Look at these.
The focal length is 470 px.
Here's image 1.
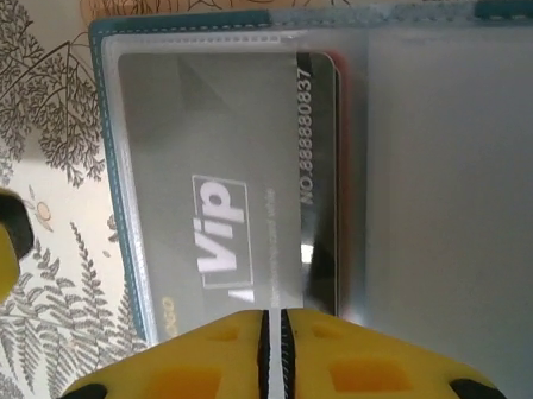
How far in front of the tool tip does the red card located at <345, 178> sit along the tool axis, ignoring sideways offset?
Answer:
1.0cm
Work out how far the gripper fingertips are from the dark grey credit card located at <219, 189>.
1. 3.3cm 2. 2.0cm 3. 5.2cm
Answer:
1
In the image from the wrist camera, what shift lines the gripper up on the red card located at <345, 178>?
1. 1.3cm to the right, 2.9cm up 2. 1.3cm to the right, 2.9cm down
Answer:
1
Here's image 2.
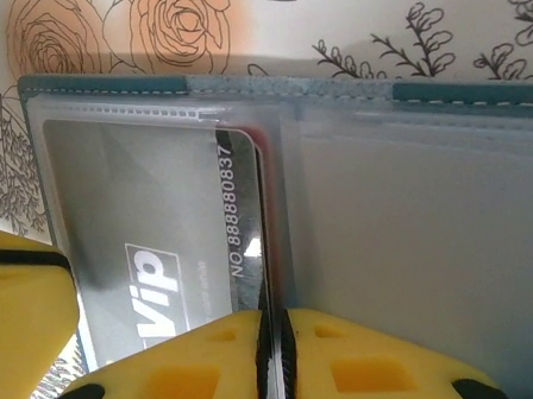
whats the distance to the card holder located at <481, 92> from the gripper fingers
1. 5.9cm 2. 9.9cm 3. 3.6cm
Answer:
1
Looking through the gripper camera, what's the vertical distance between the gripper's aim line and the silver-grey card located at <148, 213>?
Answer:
2.0cm up
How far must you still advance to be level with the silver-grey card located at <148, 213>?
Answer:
1.3cm
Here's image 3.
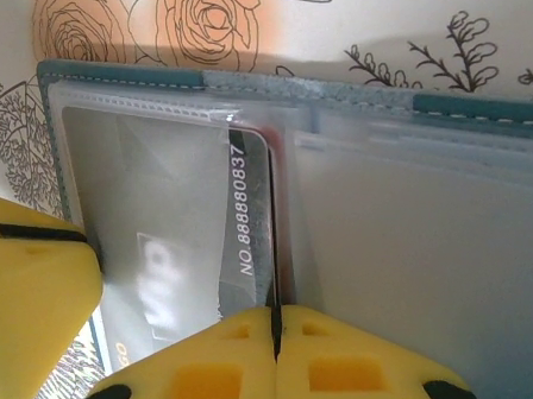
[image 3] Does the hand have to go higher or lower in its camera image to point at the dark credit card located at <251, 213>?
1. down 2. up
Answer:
2
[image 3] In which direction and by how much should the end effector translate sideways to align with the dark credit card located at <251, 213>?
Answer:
0.4cm to the left
